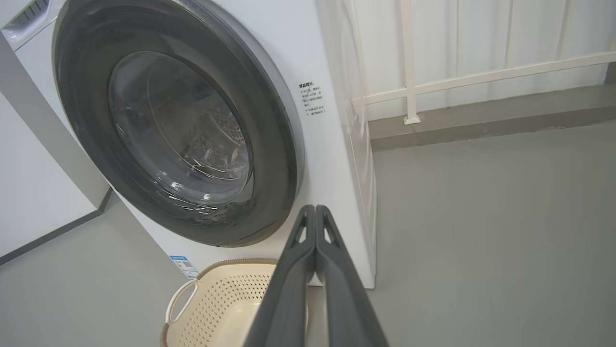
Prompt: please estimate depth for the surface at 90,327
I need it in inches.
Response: around 27.0 inches

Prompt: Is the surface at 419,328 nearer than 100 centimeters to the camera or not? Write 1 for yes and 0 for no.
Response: 1

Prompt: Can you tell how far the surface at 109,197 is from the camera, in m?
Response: around 1.603 meters

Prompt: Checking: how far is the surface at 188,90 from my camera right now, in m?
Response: around 0.406 meters

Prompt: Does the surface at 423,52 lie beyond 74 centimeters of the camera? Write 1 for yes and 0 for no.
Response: 1

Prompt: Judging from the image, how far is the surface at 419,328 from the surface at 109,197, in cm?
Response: around 199.1 centimeters

